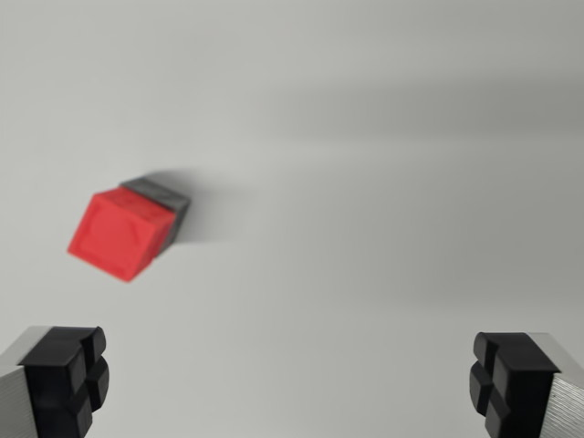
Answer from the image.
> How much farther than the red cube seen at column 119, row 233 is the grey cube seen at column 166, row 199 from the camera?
6.3 centimetres
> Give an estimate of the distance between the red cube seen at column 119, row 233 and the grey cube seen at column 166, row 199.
7.2 centimetres
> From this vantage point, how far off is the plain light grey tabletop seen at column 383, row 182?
45.8 centimetres
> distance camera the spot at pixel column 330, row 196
46.2 centimetres
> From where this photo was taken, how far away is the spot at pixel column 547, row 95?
43.9 centimetres
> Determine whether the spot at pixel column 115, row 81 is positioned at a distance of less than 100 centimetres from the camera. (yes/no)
yes
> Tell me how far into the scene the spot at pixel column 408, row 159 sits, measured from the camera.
45.3 centimetres
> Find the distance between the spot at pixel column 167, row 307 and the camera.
48.8 centimetres
